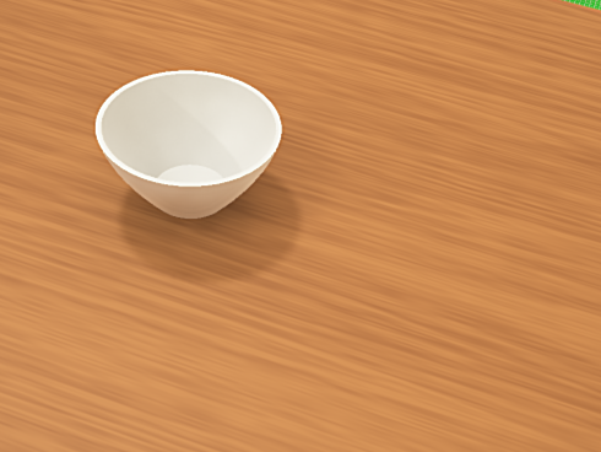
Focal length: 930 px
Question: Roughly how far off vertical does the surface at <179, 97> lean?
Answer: 25°

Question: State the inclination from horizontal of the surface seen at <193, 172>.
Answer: 0°

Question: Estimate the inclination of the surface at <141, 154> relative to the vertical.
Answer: 34°

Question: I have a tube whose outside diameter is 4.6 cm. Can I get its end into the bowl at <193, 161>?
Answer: yes

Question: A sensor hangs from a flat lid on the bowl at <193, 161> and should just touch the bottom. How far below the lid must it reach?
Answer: 4.6 cm

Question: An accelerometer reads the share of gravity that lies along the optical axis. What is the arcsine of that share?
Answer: 44°

